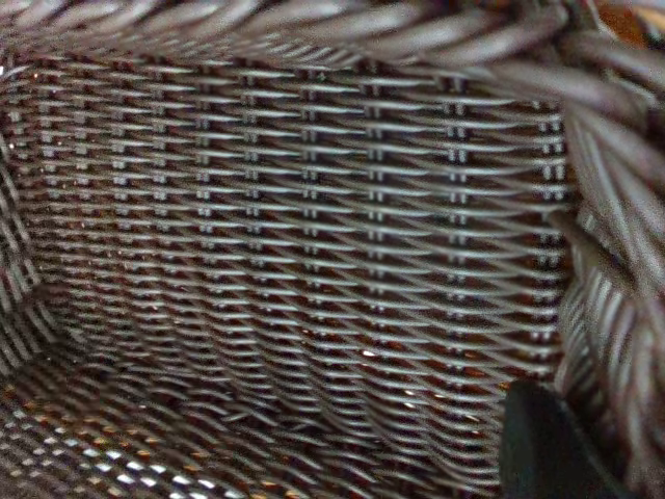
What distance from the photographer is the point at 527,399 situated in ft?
0.373
